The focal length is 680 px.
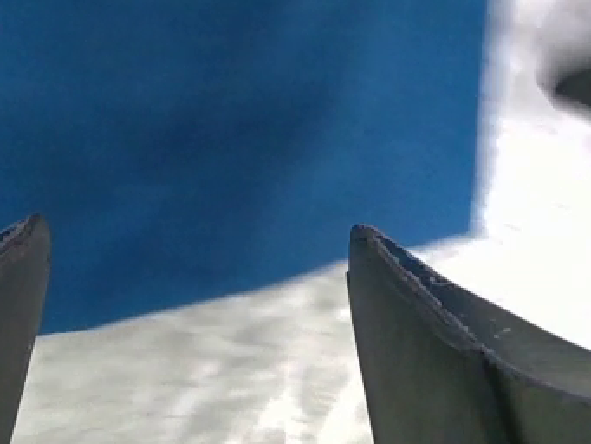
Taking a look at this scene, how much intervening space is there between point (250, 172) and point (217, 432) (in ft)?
0.370

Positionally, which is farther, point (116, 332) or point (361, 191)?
point (361, 191)

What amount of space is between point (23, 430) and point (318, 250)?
126mm

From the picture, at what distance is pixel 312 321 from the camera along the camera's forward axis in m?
0.289

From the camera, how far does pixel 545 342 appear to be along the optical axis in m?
0.090

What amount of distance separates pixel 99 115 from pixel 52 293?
0.202 feet

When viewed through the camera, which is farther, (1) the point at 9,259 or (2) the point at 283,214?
(2) the point at 283,214

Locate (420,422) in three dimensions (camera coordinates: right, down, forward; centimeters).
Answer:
(1.7, 2.8, 10.1)

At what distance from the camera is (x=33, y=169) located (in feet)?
0.656

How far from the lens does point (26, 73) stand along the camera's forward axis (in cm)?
18.7

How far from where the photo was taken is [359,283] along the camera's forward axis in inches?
5.64

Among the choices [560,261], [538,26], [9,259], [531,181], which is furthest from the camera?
[560,261]

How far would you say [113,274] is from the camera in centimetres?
22.8

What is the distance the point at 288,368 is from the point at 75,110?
147 millimetres

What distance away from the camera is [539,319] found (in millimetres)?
375

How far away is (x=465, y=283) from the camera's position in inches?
13.09

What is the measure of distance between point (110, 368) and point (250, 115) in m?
0.104

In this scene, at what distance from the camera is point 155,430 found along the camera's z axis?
26.6 centimetres

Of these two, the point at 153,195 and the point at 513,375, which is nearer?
the point at 513,375

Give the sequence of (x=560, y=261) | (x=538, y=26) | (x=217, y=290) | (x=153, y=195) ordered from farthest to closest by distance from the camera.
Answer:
(x=560, y=261), (x=538, y=26), (x=217, y=290), (x=153, y=195)

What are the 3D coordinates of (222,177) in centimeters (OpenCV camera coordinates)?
(-2.5, -1.5, 23.5)

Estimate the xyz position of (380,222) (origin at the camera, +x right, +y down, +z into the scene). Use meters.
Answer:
(0.034, 0.000, 0.280)

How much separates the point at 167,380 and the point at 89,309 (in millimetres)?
49
